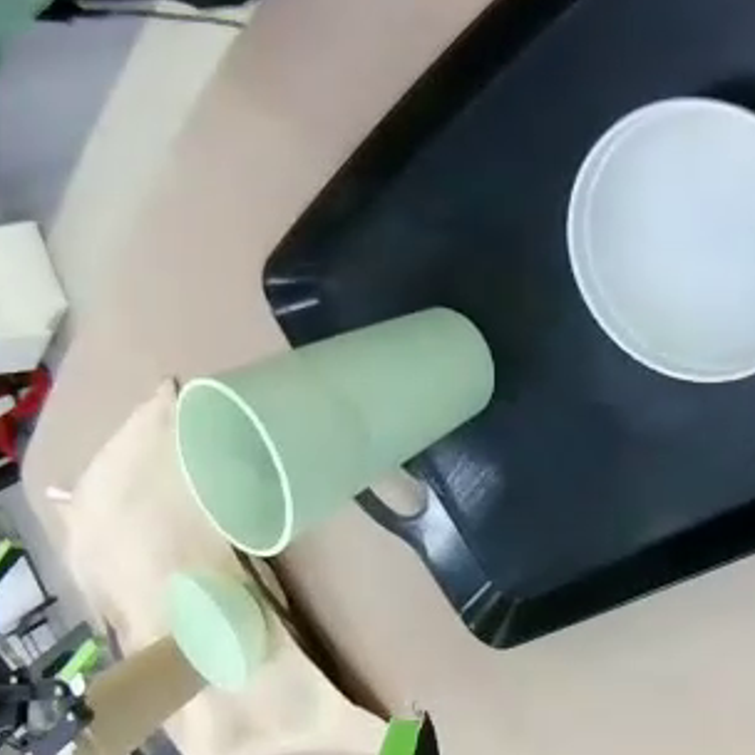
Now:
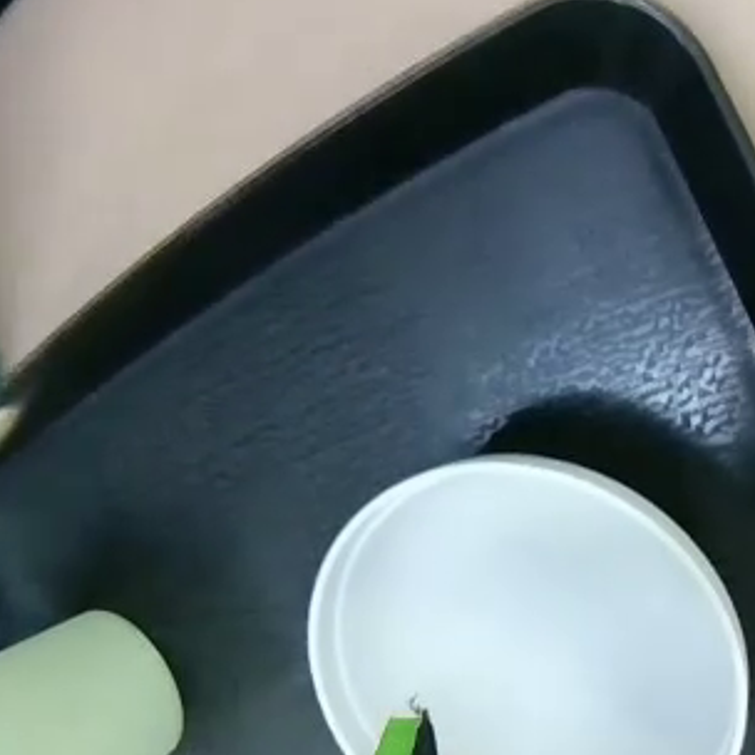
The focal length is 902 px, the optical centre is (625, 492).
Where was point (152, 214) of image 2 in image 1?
[442, 34]
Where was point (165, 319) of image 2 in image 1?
[461, 94]
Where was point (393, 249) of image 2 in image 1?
[601, 21]
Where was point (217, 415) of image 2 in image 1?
[503, 150]
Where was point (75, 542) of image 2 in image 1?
[408, 266]
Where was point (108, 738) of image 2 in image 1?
[437, 375]
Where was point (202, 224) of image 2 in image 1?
[478, 24]
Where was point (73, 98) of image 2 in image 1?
out of view
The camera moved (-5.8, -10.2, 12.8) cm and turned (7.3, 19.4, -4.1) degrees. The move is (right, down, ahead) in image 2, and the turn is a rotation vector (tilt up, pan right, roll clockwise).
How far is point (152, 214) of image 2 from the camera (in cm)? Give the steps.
In image 1: (442, 34)
Lens distortion: too large to triangulate
Depth by eye: about 26.6 cm
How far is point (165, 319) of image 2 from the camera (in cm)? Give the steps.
In image 1: (461, 94)
Lens distortion: too large to triangulate
Depth by eye: about 26.6 cm
